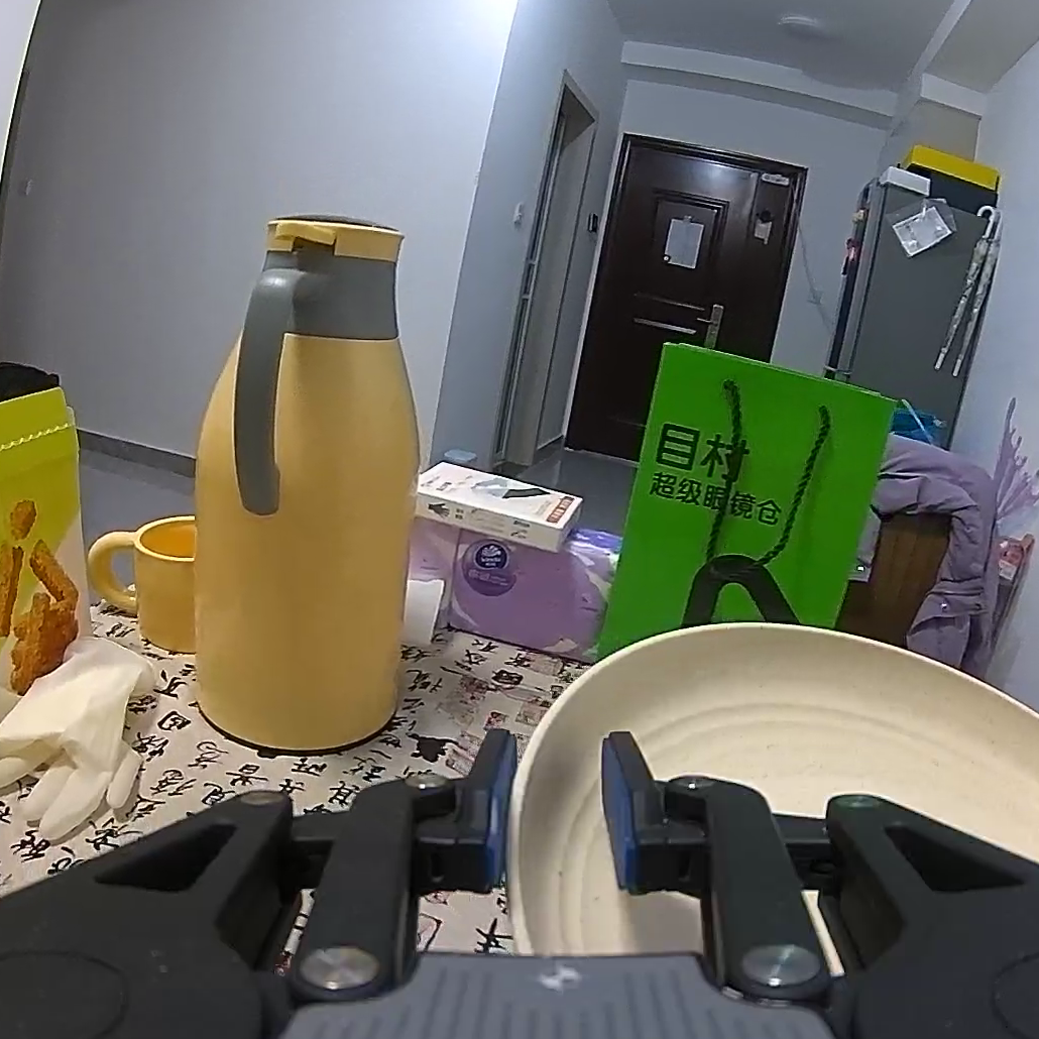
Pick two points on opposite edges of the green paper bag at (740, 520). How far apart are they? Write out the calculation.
True span ~ 16.8 cm
Endpoints: (632, 496), (857, 546)
Span in pixels = sqrt((857 - 632)**2 + (546 - 496)**2) = 230 px
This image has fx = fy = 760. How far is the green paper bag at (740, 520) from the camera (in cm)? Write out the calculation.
Distance from the camera = focal length * true span / span in pixels = 760 * 16.8 / 230 = 55.5 cm
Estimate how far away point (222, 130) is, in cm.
258.1
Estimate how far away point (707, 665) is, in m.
0.200
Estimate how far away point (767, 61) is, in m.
3.684
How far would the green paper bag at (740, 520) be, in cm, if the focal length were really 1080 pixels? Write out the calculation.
Distance from the camera = focal length * true span / span in pixels = 1080 * 16.8 / 230 = 78.9 cm
